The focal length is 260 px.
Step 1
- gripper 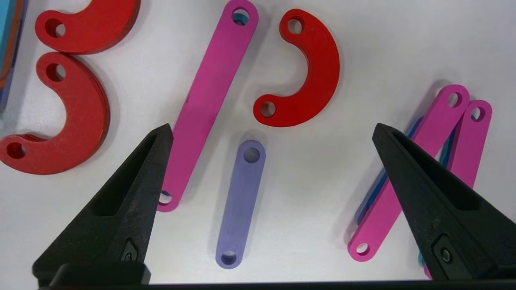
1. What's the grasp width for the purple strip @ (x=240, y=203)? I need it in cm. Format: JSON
{"answer_cm": 1.8}
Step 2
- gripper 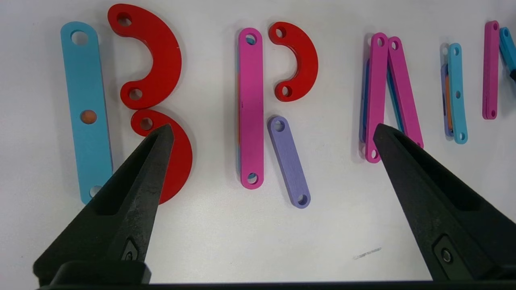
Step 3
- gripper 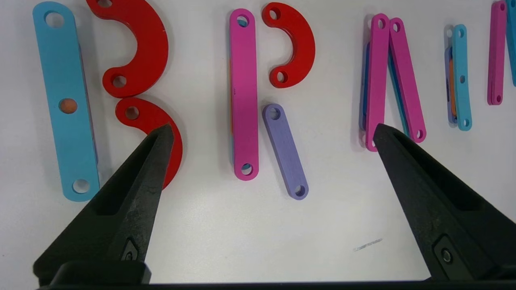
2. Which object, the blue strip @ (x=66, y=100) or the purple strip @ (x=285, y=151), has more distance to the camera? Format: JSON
{"answer": "purple strip"}
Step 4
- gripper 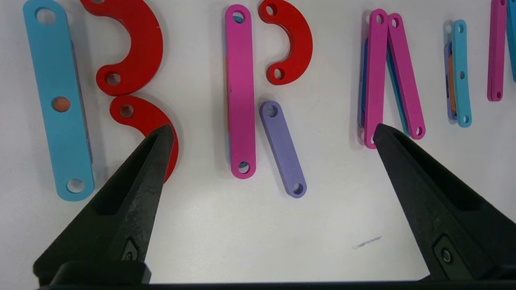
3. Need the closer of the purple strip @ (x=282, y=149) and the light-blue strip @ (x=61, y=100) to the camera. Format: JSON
{"answer": "light-blue strip"}
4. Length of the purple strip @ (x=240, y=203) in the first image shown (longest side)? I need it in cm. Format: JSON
{"answer_cm": 8.6}
